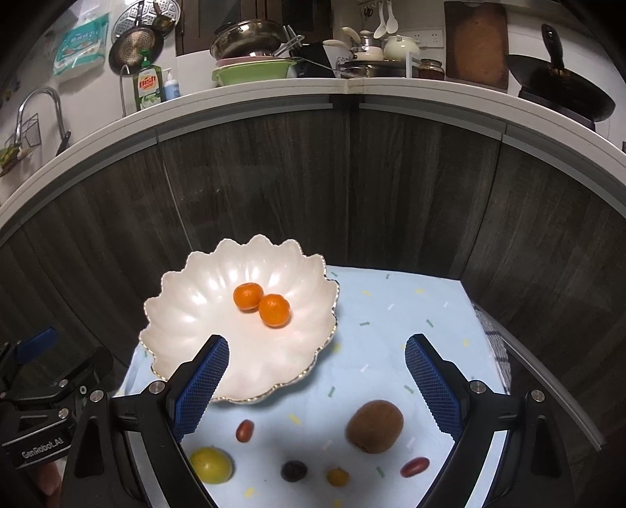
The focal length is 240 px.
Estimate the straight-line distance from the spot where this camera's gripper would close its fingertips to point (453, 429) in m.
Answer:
0.09

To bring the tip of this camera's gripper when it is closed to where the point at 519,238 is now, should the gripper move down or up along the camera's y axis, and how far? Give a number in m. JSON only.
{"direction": "up", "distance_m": 0.086}

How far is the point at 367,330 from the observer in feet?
1.10

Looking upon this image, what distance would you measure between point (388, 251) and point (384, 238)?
0.03 m

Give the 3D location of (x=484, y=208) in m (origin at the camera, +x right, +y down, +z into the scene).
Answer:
(0.280, -0.101, 0.321)

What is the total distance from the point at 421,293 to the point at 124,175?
592 millimetres

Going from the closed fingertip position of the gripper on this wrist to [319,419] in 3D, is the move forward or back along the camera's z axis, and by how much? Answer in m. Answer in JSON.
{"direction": "forward", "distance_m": 0.113}

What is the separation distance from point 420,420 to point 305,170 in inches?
21.52

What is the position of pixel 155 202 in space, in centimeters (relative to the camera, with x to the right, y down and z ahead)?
(-32.6, -13.7, 39.8)

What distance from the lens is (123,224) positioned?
37.8 cm

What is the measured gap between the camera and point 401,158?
1.439ft

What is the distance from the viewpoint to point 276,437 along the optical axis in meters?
0.23

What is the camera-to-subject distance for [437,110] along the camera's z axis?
31.2cm

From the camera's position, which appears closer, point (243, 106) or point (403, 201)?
point (243, 106)

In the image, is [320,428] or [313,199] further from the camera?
[313,199]

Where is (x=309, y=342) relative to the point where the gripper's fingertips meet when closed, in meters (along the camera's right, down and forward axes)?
(-0.010, 0.058, 0.175)

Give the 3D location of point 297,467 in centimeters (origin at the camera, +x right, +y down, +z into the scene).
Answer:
(-1.9, 20.0, 18.3)

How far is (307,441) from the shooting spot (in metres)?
0.22

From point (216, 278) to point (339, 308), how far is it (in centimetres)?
21.2

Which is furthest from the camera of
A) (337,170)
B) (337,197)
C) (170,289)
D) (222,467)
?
(337,197)

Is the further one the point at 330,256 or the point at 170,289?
the point at 330,256

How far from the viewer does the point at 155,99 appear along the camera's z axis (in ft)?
1.74

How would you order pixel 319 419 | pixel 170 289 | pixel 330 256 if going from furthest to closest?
1. pixel 330 256
2. pixel 170 289
3. pixel 319 419

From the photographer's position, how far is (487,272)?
0.36 metres

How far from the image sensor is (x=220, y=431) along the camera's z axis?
226 mm

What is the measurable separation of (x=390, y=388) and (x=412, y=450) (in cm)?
8.8

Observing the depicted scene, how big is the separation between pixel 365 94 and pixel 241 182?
0.34 meters
